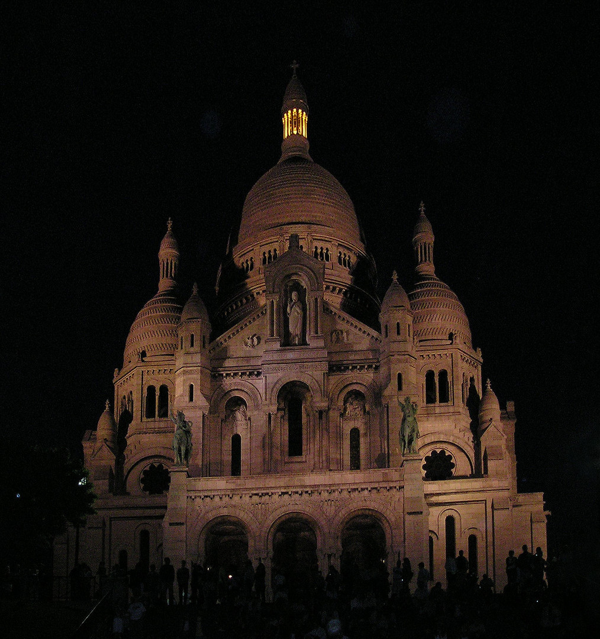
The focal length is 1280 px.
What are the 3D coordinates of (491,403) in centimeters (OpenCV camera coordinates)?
(1132, 499, 7569)

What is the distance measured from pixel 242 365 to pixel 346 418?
251 inches

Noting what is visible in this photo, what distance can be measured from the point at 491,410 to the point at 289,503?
1745 cm

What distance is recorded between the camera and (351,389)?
228 ft

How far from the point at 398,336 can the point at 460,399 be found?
10.9 meters

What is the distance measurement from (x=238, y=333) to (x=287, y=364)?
4.01 metres

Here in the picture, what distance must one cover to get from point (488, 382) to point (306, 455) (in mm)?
14744

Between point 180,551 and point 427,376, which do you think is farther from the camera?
point 427,376

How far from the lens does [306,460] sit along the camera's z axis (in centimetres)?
6775

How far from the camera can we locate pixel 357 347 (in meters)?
69.9

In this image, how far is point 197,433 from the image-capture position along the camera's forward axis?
6800 cm

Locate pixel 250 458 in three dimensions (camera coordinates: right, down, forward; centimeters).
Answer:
(-268, 746, 6856)

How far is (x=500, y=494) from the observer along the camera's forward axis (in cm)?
6888

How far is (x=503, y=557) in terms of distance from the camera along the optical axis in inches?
2648

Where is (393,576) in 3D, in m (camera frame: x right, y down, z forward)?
(3.71, 10.17, 50.62)

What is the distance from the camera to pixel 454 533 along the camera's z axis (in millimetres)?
68938

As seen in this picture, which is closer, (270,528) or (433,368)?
(270,528)

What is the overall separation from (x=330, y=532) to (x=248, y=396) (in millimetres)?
10492

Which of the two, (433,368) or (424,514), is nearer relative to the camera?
(424,514)

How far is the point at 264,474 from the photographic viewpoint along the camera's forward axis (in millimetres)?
65688

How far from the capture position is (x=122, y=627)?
139ft
